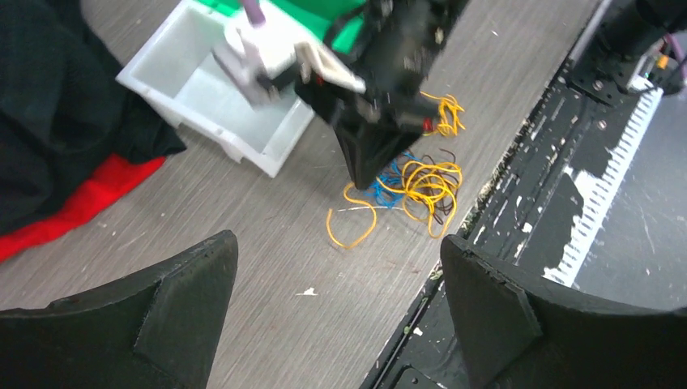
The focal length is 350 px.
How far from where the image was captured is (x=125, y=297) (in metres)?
0.076

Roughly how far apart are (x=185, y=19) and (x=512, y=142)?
16.12 inches

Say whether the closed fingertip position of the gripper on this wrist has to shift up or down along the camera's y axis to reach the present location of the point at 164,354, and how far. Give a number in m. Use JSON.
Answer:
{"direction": "down", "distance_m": 0.023}

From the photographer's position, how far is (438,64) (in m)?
0.462

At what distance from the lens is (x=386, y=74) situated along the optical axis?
220 millimetres

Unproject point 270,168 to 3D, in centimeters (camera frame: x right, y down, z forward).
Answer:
(-7.8, -3.0, 37.7)

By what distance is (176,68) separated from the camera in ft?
1.331

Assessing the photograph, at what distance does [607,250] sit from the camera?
407 millimetres

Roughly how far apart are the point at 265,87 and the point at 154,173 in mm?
294

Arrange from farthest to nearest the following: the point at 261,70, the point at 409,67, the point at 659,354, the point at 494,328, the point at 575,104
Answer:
1. the point at 575,104
2. the point at 409,67
3. the point at 261,70
4. the point at 494,328
5. the point at 659,354

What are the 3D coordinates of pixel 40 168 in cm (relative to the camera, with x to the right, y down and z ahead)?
(-23.4, -2.2, 26.8)

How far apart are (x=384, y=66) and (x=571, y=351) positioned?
191 millimetres

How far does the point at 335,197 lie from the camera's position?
411 millimetres

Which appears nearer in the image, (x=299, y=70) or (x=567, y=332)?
(x=567, y=332)

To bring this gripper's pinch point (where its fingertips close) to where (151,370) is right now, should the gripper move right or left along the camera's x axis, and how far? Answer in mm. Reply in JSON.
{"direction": "left", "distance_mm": 43}

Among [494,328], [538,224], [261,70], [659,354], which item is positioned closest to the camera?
[659,354]

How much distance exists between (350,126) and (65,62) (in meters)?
0.158

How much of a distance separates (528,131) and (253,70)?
39.1cm

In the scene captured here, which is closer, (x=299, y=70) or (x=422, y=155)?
(x=299, y=70)

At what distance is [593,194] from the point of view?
42.5 centimetres

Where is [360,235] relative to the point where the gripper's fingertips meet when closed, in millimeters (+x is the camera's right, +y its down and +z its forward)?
(23, 26, 251)

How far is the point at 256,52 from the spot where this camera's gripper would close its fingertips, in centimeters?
9.8

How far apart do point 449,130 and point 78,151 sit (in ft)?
1.232

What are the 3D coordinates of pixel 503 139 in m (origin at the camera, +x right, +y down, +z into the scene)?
(0.202, -0.072, 0.440)

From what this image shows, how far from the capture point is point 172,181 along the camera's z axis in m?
0.406

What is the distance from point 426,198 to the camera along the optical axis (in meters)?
0.395

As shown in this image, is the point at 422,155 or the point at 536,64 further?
the point at 536,64
